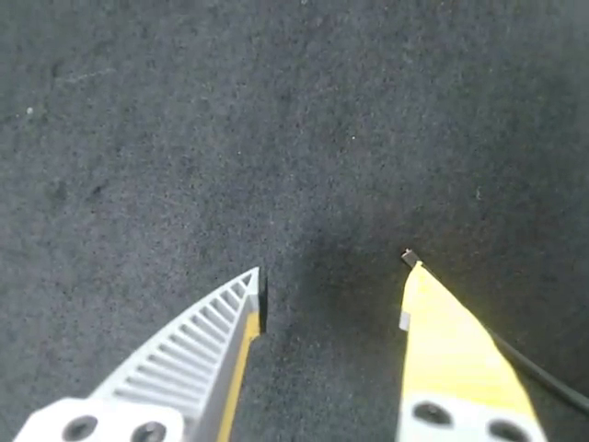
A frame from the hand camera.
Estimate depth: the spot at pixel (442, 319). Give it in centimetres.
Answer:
Roughly 10.1 cm.
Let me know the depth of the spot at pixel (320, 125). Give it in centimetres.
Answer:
Roughly 13.7 cm.
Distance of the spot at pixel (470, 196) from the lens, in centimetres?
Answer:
Roughly 13.7 cm.
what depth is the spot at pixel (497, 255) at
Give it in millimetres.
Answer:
Roughly 138 mm.
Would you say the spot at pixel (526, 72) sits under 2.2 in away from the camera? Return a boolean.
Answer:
False
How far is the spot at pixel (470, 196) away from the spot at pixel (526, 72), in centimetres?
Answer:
Roughly 4.3 cm.
